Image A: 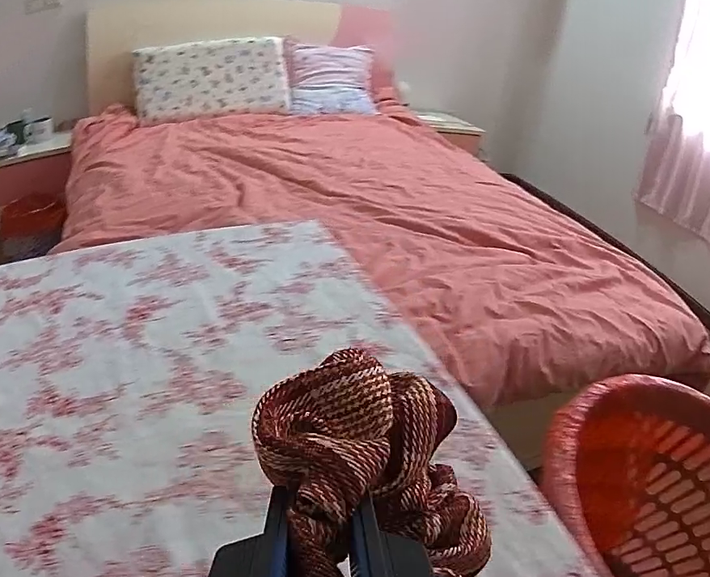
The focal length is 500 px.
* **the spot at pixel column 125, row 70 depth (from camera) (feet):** 6
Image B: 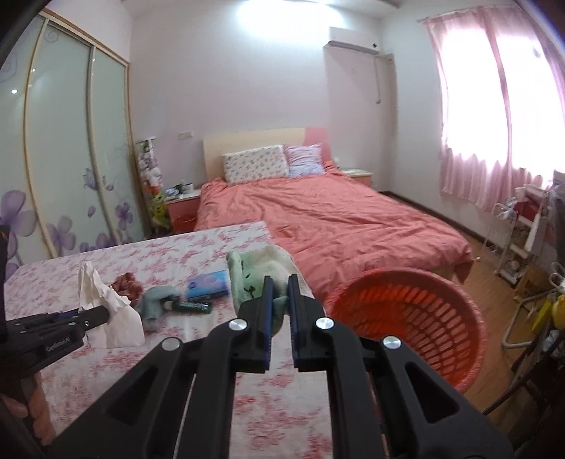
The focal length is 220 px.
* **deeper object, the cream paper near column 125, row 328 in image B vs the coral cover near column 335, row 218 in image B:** coral cover
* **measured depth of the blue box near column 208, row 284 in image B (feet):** 1
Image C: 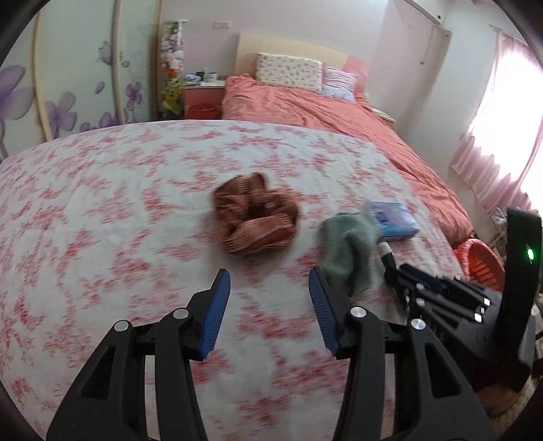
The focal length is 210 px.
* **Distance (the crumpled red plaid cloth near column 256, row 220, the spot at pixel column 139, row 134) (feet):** 1
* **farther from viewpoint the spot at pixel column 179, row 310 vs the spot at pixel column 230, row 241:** spot at pixel column 230, row 241
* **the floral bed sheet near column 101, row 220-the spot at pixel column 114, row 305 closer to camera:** spot at pixel column 114, row 305
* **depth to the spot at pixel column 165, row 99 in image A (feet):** 6
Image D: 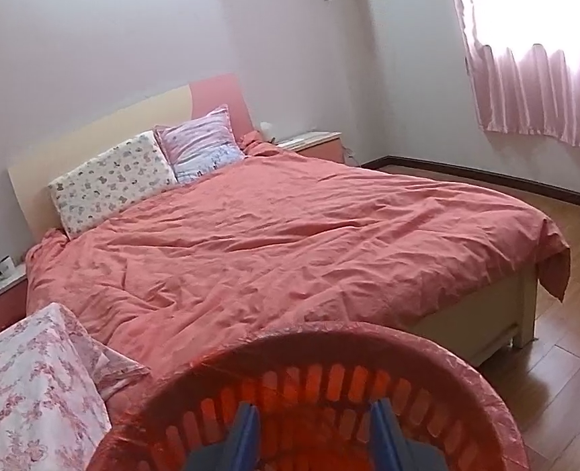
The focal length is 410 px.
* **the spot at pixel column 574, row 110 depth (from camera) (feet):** 6
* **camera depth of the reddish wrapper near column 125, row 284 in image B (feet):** 1
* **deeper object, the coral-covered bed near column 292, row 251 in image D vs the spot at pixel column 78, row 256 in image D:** spot at pixel column 78, row 256 in image D
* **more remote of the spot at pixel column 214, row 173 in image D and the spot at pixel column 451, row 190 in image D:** spot at pixel column 214, row 173 in image D
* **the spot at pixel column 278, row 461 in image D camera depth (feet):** 1
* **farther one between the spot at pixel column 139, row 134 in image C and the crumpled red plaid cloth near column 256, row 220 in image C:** spot at pixel column 139, row 134 in image C
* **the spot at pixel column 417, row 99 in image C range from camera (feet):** 7
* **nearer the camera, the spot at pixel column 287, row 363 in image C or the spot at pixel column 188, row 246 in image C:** spot at pixel column 287, row 363 in image C
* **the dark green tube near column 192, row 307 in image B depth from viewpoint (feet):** 1
